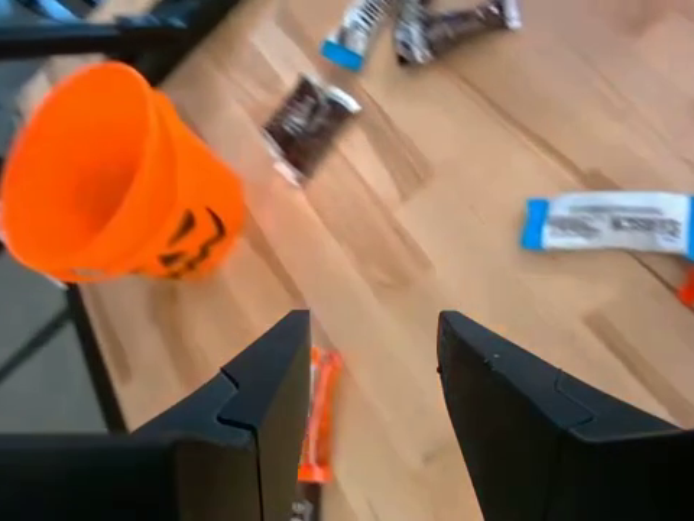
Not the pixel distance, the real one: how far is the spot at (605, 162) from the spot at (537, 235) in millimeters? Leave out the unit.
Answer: 61
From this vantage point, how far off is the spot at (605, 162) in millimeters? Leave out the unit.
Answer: 277
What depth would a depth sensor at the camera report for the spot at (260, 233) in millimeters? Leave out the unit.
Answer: 371
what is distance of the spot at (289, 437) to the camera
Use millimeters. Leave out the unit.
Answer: 82
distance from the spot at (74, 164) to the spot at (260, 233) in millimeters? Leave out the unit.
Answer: 157
